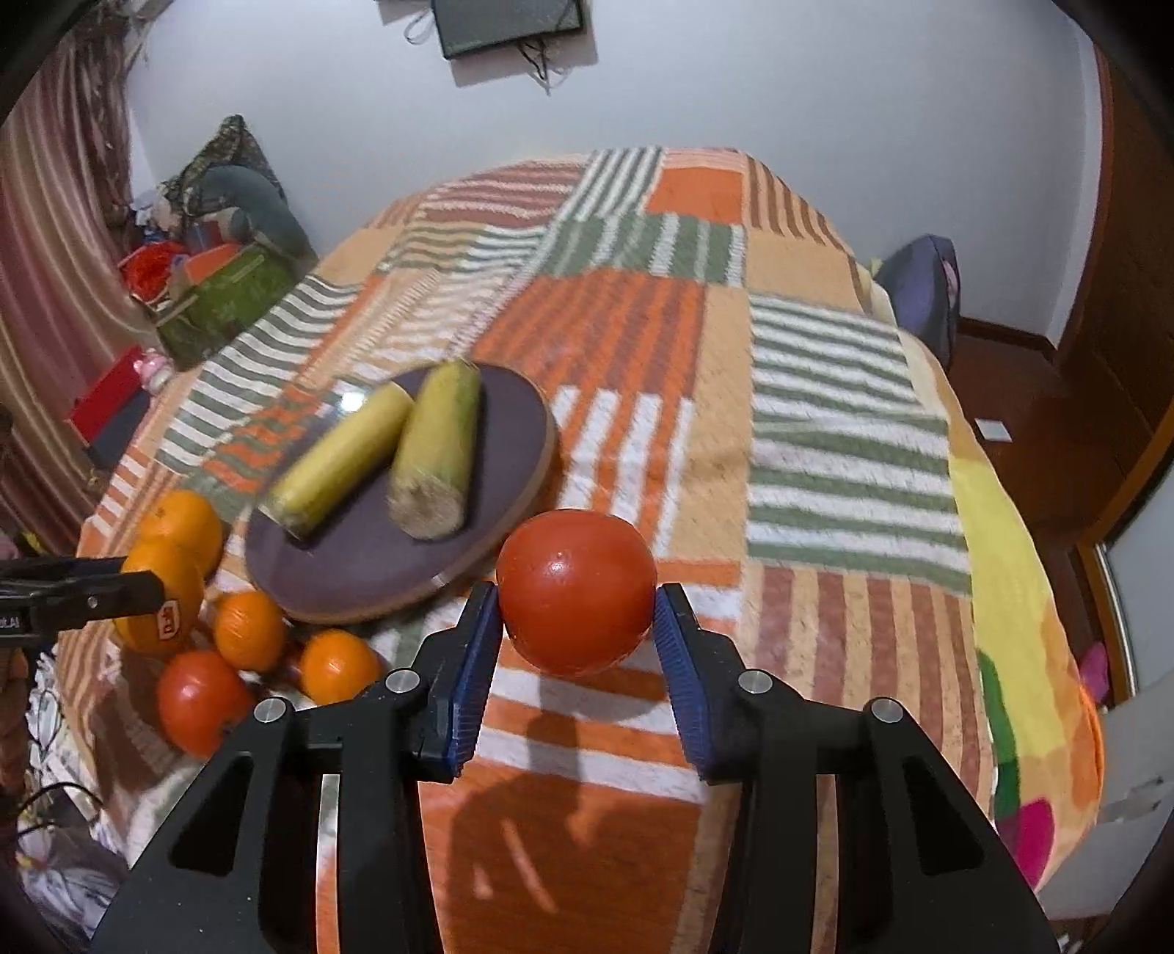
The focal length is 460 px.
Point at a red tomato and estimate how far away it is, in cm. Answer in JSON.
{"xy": [577, 574], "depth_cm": 10.6}
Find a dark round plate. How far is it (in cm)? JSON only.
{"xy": [360, 568], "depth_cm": 20.2}
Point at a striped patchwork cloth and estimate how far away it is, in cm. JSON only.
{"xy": [739, 398], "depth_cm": 24.6}
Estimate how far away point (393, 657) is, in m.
0.17
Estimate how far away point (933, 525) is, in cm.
17.8
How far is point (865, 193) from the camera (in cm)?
94.5
